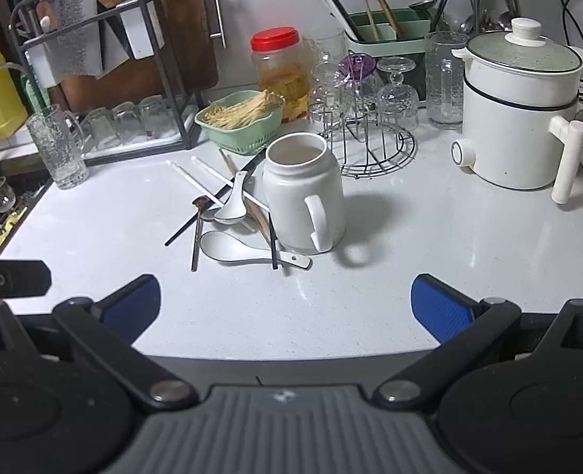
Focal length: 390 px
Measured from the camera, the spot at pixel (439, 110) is 22 in away.
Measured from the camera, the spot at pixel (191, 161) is 26 in away.
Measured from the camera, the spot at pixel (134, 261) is 20 in away.
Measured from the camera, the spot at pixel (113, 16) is 21 in away.
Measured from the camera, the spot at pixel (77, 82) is 27 in away.
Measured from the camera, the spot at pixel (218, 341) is 16 in away.
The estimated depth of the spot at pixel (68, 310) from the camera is 3 in.
